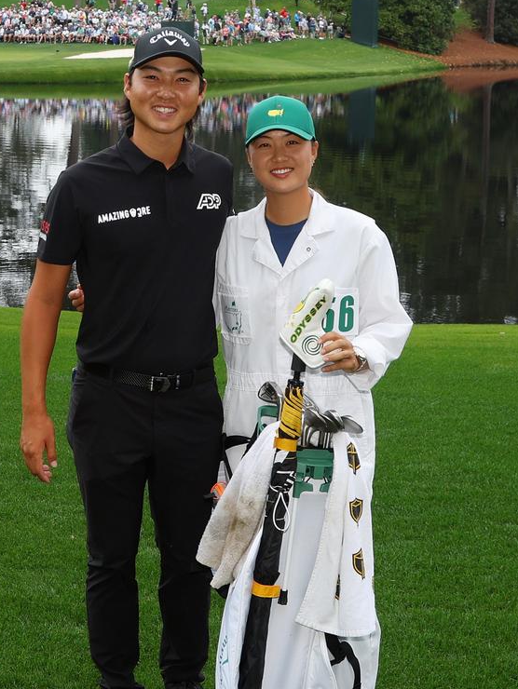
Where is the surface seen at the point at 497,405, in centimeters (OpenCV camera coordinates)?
(160, 41, 762)

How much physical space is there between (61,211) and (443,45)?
230ft

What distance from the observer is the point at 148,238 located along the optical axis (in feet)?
11.1

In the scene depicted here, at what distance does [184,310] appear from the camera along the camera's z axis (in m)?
3.45

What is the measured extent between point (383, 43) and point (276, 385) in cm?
6856

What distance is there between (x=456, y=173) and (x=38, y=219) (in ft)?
36.8

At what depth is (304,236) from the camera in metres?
3.33

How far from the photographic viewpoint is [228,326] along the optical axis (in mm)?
3458

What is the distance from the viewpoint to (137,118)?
3560 mm

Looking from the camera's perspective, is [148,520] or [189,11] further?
[189,11]

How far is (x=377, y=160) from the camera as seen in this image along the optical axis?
28785 millimetres

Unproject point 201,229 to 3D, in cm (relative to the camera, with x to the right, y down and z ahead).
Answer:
(-18, -35, 348)

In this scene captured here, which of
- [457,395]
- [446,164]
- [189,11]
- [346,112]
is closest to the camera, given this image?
[457,395]

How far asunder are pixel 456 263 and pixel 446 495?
40.2 ft

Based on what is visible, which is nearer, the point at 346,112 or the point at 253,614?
the point at 253,614

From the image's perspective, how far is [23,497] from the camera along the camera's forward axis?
5.74 meters

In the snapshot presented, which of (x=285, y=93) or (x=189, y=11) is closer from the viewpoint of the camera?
(x=285, y=93)

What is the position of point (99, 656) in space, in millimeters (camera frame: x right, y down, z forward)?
(-525, 1027, 3720)

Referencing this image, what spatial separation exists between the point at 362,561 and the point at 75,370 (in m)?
1.11

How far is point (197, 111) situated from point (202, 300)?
63cm

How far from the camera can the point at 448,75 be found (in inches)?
2440

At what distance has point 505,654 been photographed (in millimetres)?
4263

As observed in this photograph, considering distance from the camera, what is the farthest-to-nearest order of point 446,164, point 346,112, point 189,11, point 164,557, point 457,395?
point 189,11
point 346,112
point 446,164
point 457,395
point 164,557
